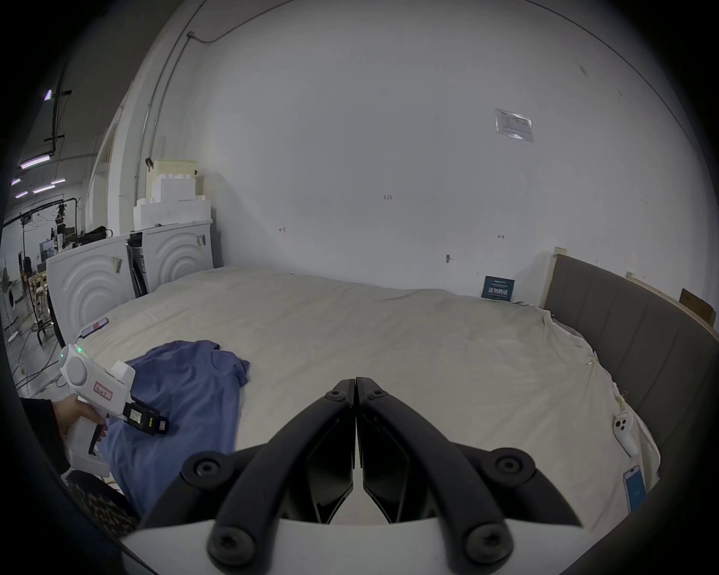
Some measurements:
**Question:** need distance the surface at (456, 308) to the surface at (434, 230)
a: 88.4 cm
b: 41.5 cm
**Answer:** b

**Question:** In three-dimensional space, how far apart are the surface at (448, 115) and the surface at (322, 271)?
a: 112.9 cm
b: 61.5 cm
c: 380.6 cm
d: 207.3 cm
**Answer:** a

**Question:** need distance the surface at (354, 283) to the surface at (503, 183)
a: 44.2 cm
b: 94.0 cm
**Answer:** b

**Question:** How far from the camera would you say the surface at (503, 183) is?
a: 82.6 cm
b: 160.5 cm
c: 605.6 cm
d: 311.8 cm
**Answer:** a

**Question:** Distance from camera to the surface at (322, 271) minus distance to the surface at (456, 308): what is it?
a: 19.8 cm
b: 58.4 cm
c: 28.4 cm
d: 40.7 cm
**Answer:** d

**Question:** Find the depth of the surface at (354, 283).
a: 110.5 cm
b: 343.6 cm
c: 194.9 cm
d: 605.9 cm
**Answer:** a

